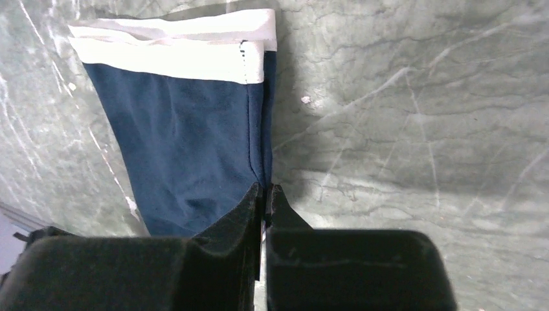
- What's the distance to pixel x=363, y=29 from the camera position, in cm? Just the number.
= 10.9
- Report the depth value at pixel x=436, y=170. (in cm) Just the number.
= 12.5
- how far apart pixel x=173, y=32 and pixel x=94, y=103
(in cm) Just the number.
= 12.2
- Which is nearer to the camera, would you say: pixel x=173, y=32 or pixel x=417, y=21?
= pixel x=417, y=21
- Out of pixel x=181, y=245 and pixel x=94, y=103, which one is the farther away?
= pixel x=94, y=103
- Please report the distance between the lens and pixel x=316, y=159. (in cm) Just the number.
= 15.2
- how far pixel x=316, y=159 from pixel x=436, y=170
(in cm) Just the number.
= 5.7
